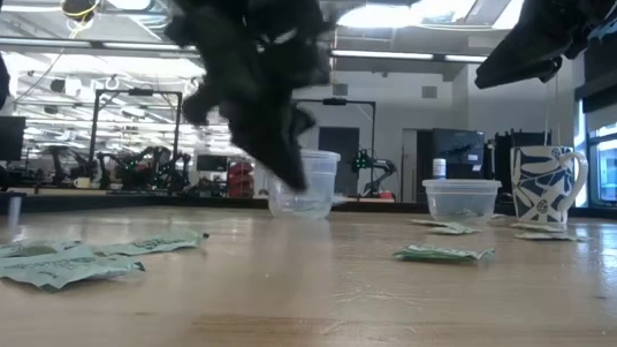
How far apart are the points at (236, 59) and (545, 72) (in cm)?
30.3
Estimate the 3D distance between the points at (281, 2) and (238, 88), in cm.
13.7
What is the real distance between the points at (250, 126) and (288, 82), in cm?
6.3
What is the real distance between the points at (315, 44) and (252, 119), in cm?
9.2
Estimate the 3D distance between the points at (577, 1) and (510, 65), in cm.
6.9
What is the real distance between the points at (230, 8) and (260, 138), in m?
0.140
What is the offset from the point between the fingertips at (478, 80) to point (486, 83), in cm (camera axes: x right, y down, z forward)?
1.1, 0.2, 0.9
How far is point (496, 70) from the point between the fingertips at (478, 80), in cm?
2.5
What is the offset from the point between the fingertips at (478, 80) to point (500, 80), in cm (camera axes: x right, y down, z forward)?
2.4, -0.1, 0.7
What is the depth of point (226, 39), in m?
0.363
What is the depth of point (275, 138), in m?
0.357
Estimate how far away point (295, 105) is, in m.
0.430
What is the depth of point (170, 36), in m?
0.383
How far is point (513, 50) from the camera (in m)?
0.335
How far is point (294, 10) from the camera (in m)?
0.381
